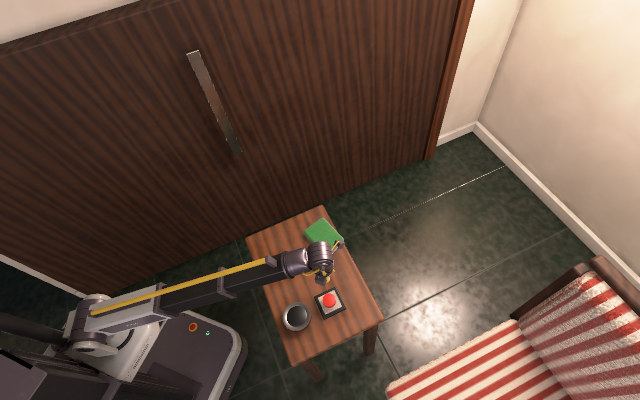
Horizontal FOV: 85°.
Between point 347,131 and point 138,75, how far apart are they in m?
1.166

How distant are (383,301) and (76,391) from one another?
1.595 m

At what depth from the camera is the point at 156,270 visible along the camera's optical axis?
240.5 cm

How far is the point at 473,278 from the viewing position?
221.0cm

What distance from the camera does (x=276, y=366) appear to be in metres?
2.046

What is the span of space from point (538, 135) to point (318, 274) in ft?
6.602

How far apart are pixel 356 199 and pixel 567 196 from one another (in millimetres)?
1377

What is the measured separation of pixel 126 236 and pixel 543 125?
2636 millimetres

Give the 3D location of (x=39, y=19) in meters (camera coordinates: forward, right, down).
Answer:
(1.162, -0.931, -0.599)

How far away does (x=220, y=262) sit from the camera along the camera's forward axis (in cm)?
244.5

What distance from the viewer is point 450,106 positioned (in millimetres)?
2500

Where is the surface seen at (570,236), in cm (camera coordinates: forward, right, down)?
(229.6, 164.3, 23.9)

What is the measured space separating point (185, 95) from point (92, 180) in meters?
0.618

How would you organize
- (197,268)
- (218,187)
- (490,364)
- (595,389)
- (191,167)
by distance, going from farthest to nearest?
(197,268) > (218,187) > (191,167) > (490,364) > (595,389)

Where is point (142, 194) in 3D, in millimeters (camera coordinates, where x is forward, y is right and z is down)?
(1833, -929, -29)

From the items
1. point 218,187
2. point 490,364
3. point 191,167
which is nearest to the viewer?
point 490,364

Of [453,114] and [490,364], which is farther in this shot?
[453,114]

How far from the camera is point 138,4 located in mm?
1222

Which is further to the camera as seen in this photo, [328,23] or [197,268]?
[197,268]

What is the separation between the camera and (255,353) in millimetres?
2096

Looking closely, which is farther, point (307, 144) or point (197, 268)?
point (197, 268)

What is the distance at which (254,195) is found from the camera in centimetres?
222.8

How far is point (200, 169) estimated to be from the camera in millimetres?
1869
